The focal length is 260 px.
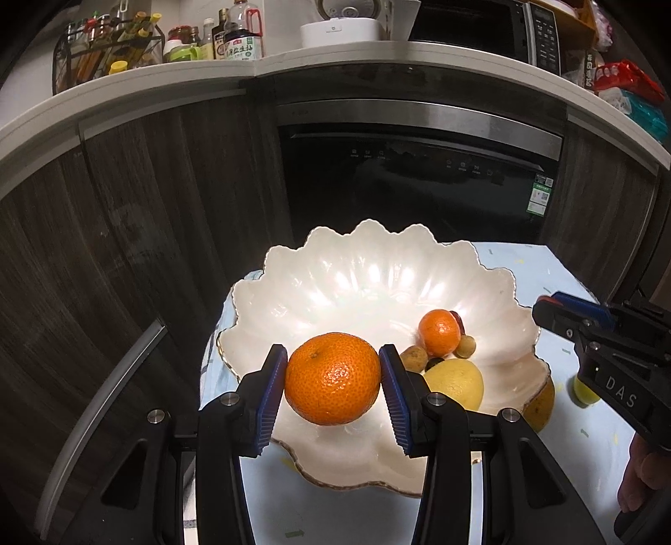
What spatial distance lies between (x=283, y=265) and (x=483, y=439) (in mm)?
239

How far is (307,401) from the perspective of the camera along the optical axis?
0.322ft

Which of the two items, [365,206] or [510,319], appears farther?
[365,206]

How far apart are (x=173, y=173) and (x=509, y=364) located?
0.50 metres

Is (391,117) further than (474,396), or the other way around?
(391,117)

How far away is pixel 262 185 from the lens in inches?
22.05

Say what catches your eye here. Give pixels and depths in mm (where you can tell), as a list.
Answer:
- built-in oven (420, 180): 456 mm
- yellow-brown mango (541, 403)
- large orange (332, 378): 100 mm
- white scalloped bowl (378, 285): 301 mm
- yellow lemon (455, 384): 156 mm
- small green fruit (585, 390)

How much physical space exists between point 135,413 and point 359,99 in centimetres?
70.1

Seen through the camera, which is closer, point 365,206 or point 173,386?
point 173,386

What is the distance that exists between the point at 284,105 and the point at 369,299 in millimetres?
442

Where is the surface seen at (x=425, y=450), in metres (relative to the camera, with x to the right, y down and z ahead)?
(0.028, 0.050, 0.063)

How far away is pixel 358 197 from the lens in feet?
1.74

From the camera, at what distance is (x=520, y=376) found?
0.16 m

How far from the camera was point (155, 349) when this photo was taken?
0.36 meters

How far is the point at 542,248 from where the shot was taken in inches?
13.91

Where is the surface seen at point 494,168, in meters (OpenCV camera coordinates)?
(0.303, -0.220, 0.374)

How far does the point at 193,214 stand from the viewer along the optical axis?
1.290 feet

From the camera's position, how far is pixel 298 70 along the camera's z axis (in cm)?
37.3
